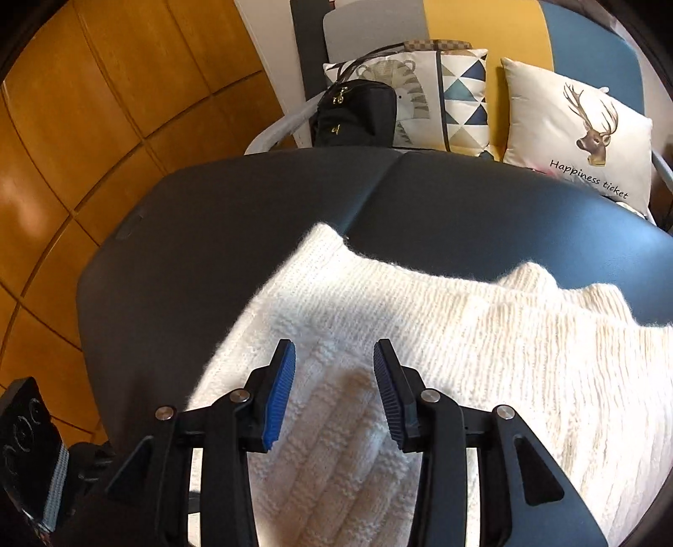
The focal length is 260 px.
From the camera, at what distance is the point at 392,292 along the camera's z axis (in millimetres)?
170

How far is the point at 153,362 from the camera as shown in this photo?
0.22 m

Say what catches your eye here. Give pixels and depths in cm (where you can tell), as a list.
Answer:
- sweater (483, 337): 13.3 cm
- deer cushion (576, 131)

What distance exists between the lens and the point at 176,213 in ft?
1.41

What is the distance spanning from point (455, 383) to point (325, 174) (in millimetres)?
296

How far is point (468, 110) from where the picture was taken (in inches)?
19.22

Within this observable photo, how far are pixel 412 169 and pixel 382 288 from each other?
18.9cm

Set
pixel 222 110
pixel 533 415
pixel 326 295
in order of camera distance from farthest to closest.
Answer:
1. pixel 222 110
2. pixel 326 295
3. pixel 533 415

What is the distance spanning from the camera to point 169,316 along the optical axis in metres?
0.25

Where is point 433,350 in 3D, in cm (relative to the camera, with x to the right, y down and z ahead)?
(5.7, 3.9, 13.5)

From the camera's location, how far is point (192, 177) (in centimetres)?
53.7

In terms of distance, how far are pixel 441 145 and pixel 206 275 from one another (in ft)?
2.15

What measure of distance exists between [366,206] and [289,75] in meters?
1.27

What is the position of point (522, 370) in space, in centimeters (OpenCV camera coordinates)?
(10.9, 5.2, 11.2)

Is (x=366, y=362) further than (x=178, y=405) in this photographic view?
No

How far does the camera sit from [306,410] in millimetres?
127

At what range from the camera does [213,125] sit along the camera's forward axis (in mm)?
923

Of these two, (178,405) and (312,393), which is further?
(178,405)
